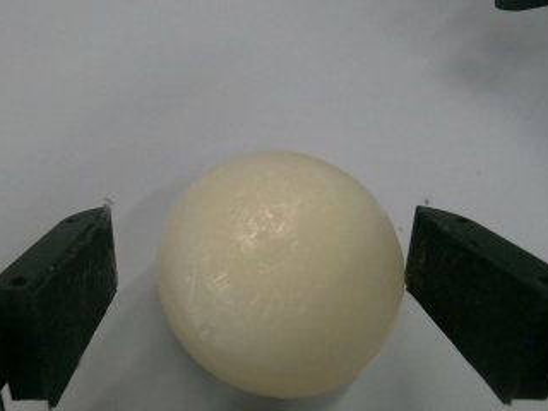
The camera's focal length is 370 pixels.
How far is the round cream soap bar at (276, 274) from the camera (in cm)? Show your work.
True span ≈ 6.4 cm
Endpoints: (160, 274), (403, 274)
Span in pixels = 403 - 160 = 243 px
Depth = focal length * true span / span in pixels = 370 * 6.4 / 243 = 9.7 cm
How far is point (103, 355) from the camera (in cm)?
11.4
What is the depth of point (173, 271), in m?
0.09
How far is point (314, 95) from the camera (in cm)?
16.7
